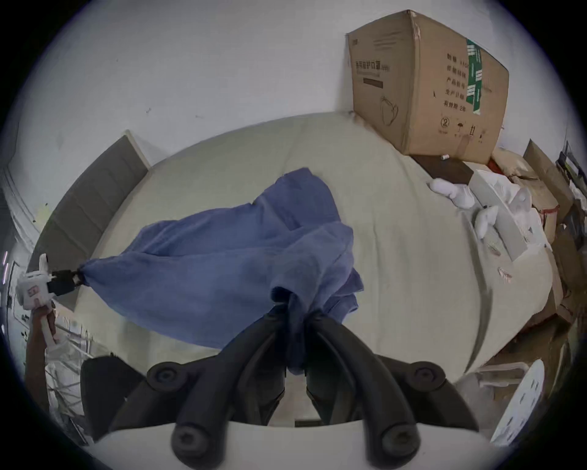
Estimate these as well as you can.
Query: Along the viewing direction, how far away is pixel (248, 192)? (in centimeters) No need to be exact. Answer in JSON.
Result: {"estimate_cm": 45}
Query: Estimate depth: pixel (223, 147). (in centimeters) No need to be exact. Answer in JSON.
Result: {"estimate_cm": 73}
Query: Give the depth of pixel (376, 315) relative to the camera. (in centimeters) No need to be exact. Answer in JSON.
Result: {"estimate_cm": 22}
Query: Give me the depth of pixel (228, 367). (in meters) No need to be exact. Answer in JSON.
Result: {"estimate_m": 0.05}
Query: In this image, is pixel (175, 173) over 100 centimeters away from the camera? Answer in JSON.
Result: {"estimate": false}
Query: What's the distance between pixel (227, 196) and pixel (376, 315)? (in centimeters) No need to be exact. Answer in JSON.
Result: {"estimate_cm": 44}
